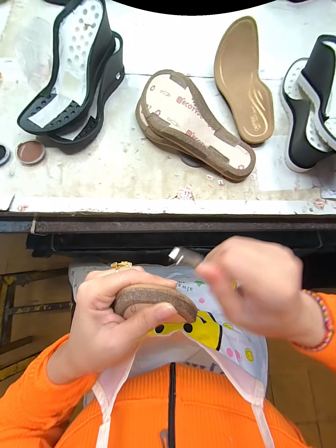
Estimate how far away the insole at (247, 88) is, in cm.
34.2
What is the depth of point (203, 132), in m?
0.260
